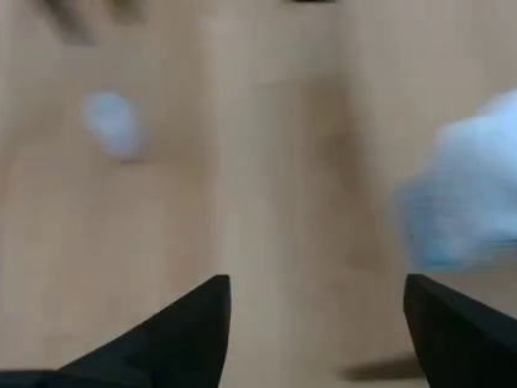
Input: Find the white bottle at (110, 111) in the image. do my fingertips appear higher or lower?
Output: lower
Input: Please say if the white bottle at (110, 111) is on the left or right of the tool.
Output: left
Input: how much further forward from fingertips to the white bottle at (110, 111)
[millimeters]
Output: 231
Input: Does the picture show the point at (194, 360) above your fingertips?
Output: no
